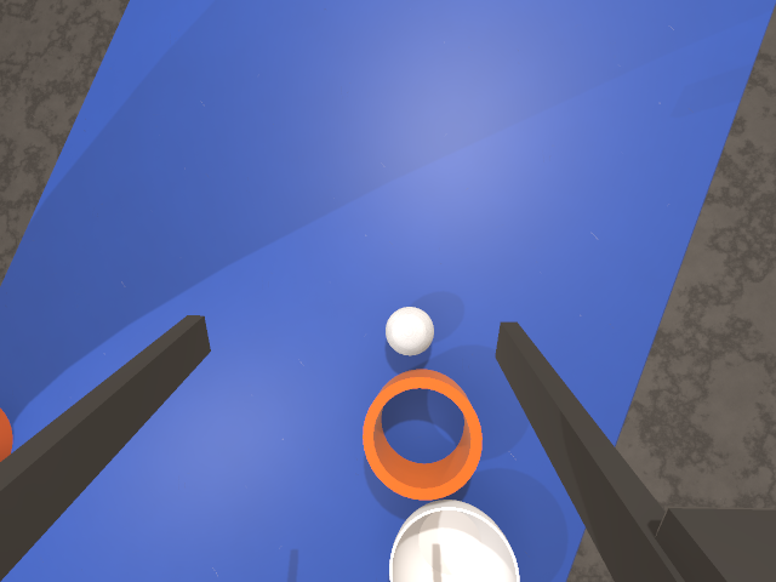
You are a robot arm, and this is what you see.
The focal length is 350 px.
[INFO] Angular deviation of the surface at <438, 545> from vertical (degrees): 90
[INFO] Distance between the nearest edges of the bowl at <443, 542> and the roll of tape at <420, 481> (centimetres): 0.7
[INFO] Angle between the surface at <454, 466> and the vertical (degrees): 0
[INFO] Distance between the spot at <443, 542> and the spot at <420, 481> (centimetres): 7.2
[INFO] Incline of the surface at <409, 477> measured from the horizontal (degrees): 90
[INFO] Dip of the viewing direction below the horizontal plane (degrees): 82
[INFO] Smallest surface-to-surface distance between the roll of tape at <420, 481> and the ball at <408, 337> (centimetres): 1.5
